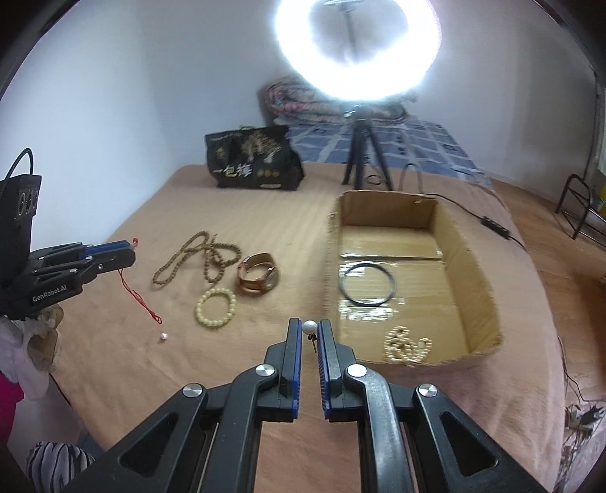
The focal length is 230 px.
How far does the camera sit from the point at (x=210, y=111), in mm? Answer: roughly 727 millimeters
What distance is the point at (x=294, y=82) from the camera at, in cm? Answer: roughly 89.4 centimeters
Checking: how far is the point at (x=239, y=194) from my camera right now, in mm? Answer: roughly 514 millimeters
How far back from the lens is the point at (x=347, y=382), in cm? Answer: roughly 7.1 centimeters
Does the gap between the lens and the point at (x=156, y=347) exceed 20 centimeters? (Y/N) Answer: Y
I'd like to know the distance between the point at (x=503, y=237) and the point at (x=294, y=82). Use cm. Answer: roughly 110.5 centimeters
